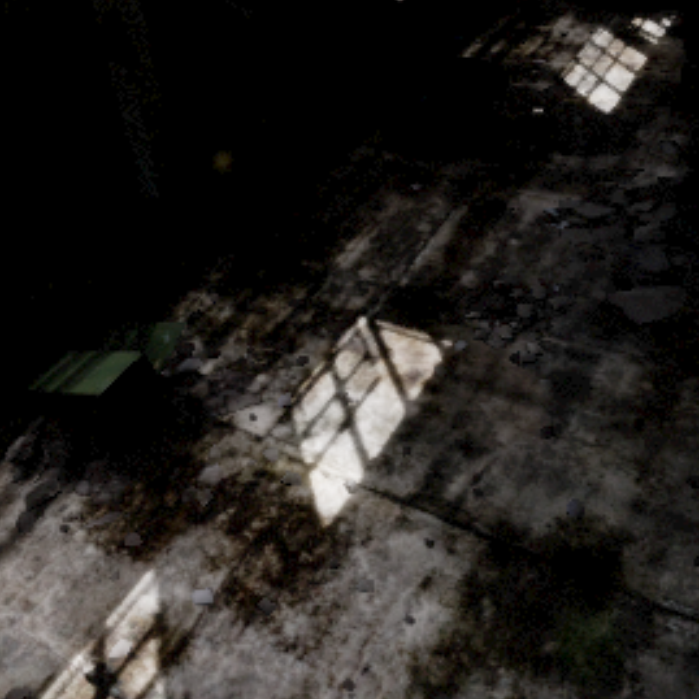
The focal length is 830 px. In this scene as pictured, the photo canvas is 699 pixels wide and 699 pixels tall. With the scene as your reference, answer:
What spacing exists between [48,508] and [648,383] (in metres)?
6.33

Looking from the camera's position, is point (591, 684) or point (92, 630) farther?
point (92, 630)

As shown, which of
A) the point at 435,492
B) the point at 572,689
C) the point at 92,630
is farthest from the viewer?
the point at 435,492

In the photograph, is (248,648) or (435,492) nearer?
(248,648)

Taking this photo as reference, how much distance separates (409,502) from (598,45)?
1143cm

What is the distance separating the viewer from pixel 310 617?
7316mm

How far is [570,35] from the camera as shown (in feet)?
53.5

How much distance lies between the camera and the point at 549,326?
9839mm

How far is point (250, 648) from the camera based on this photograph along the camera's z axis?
7139mm

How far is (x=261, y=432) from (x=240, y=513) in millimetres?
1040

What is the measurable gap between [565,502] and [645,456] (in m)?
1.00

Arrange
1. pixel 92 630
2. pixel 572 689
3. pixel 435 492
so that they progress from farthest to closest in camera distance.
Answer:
pixel 435 492, pixel 92 630, pixel 572 689

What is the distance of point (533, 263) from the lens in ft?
35.3

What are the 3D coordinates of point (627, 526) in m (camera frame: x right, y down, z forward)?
(2.46, 1.53, 7.77)

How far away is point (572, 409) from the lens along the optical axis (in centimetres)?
885

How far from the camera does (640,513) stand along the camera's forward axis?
786 centimetres

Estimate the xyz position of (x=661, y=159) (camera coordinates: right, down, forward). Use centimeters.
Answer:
(462, -286, 1243)

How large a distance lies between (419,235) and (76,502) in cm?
573

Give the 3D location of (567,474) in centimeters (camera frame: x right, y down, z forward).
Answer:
(206, 115, 824)

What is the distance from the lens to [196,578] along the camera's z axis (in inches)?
302

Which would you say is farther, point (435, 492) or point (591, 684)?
point (435, 492)

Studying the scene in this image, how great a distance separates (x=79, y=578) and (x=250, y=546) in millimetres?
1592

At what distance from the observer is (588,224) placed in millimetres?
11318
